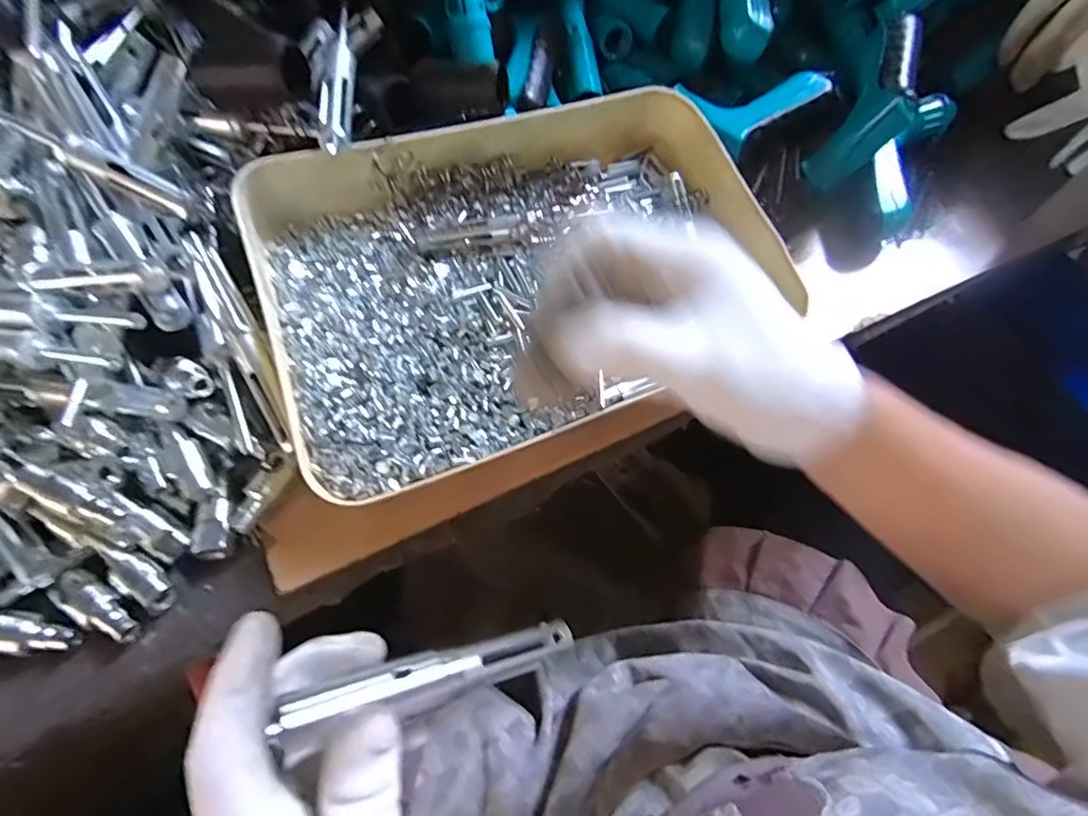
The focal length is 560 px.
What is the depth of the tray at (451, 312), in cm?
36.5
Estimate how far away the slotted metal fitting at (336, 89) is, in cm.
35.7
